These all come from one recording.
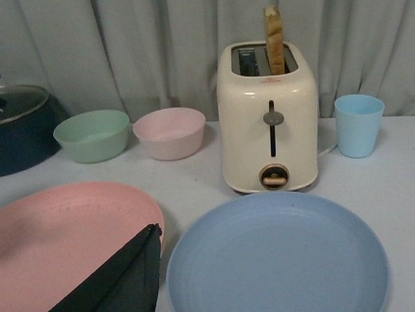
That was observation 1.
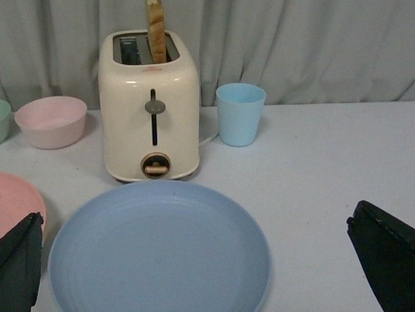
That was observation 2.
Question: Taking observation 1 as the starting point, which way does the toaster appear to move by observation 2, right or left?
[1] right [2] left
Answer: [2] left

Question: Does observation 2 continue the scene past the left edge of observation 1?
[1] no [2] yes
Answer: [1] no

